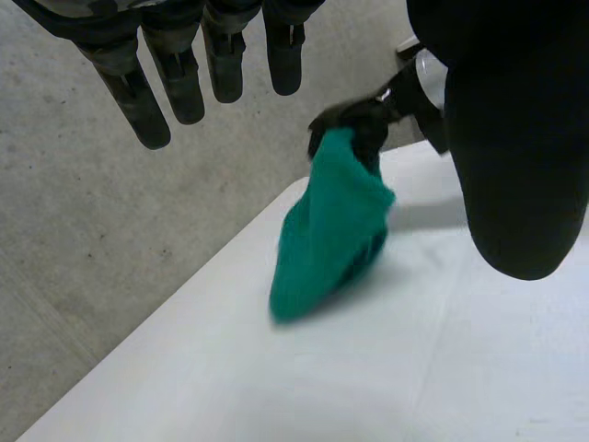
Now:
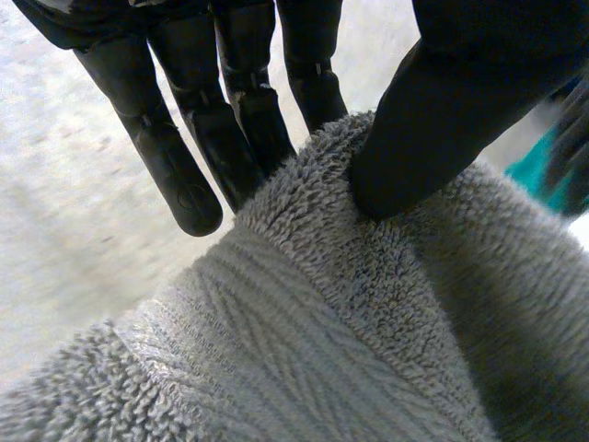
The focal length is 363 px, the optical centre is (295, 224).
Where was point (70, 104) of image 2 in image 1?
out of view
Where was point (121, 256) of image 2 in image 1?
out of view
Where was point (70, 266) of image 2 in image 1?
out of view
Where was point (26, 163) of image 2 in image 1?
out of view
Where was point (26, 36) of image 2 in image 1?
out of view
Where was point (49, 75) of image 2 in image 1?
out of view
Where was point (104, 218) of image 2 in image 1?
out of view
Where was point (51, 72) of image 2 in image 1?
out of view
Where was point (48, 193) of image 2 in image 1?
out of view
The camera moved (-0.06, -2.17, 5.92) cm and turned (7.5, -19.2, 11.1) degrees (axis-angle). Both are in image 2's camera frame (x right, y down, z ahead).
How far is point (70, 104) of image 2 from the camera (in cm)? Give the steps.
In image 1: out of view, so can't triangulate
Depth by eye ≈ 63.5 cm
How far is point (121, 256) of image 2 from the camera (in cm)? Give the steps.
In image 1: out of view, so can't triangulate
Depth by eye ≈ 58.9 cm
